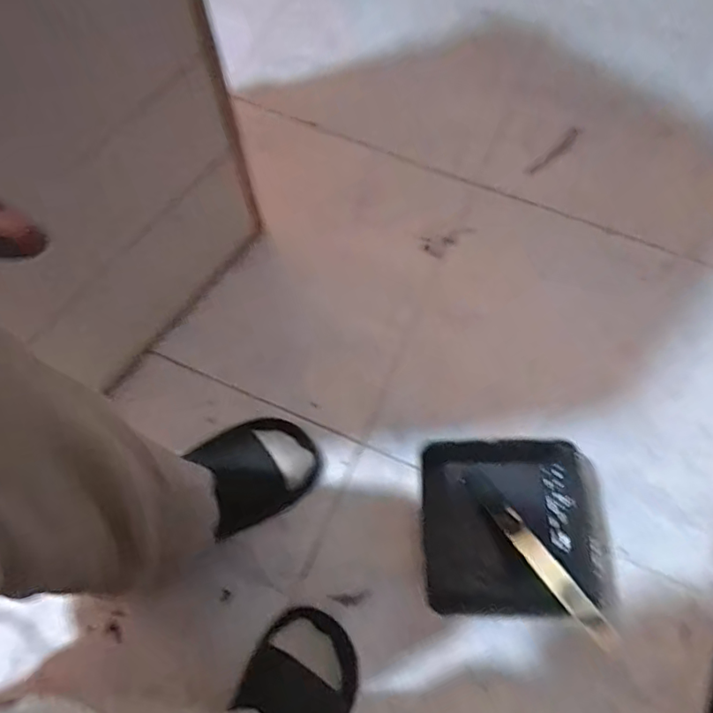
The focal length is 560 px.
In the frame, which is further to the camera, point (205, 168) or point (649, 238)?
point (649, 238)

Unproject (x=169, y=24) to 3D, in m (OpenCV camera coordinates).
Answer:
(-0.123, -0.220, 0.371)

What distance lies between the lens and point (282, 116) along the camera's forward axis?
2.442 feet

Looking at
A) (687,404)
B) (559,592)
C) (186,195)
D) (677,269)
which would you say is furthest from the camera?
(677,269)

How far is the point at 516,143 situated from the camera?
78.6 cm

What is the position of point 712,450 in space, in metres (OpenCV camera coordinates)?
(0.404, 0.107, 0.638)

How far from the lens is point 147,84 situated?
42.7cm

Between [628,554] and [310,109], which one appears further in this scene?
[310,109]

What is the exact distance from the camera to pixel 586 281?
0.713 meters

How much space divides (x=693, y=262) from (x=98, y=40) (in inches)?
28.15

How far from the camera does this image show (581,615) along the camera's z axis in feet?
1.670

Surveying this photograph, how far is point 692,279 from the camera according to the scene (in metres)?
0.714

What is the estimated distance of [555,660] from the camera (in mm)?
559

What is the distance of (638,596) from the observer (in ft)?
1.896

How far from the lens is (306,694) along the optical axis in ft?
1.769

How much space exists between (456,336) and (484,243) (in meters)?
0.134

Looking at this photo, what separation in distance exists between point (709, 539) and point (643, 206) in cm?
43.8

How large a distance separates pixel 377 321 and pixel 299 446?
0.182 m

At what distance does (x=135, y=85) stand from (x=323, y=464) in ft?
1.325

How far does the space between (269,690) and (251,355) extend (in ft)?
1.166

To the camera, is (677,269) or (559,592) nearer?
(559,592)

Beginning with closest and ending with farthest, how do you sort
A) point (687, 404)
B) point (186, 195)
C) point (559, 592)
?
point (559, 592) → point (186, 195) → point (687, 404)

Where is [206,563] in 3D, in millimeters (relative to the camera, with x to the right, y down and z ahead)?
(-157, 217, 589)
